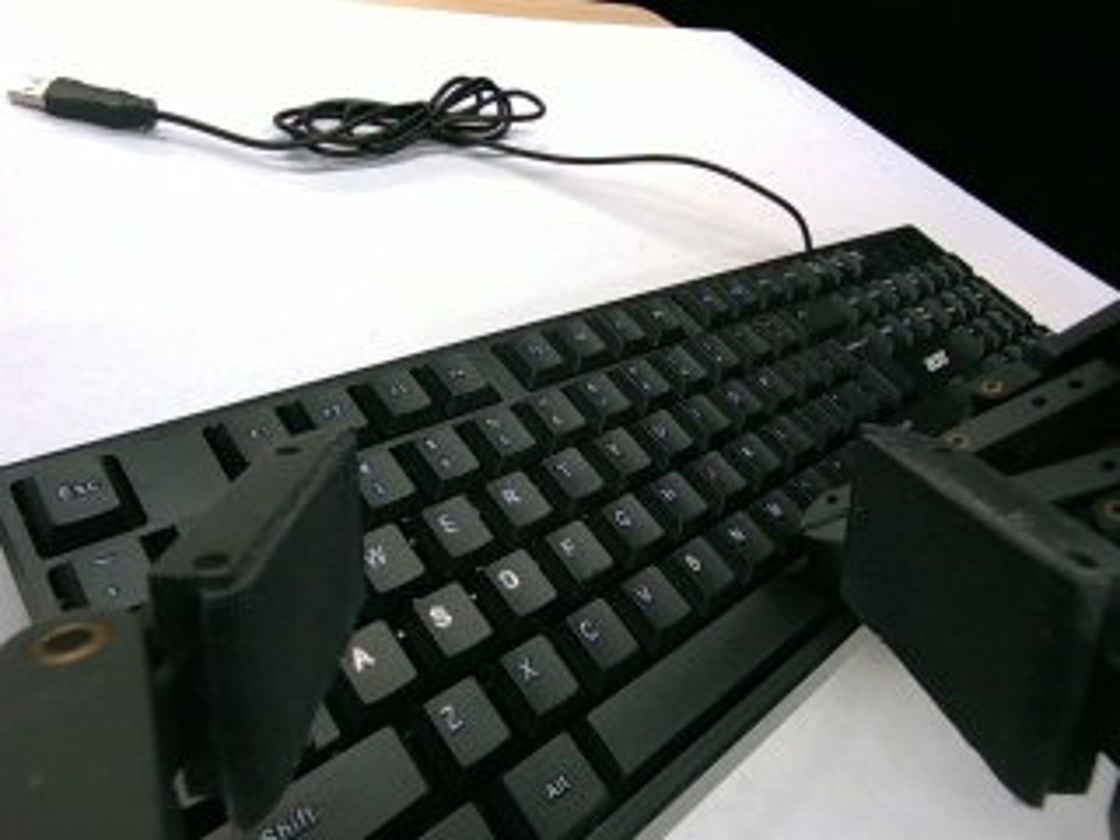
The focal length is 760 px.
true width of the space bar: 16 mm
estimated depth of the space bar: 159 mm
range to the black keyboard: 209 mm
